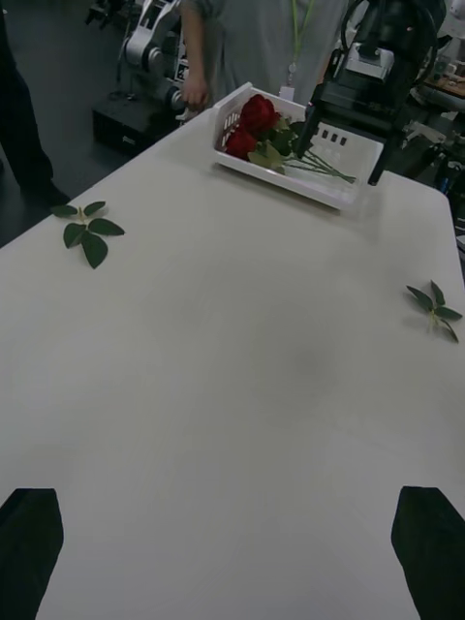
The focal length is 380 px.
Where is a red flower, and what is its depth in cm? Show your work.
Pixel: (239, 142)
Edge pixels: (229, 136), (252, 151)
Apparent span = sqrt((252 - 229)**2 + (151 - 136)**2) = 27 px
Actual span ~ 6.4 cm
Depth = focal length * actual span / apparent span = 380 * 6.4 / 27 = 90.1 cm
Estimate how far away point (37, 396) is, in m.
0.404
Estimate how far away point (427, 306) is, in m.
0.662
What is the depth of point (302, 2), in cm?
113.4
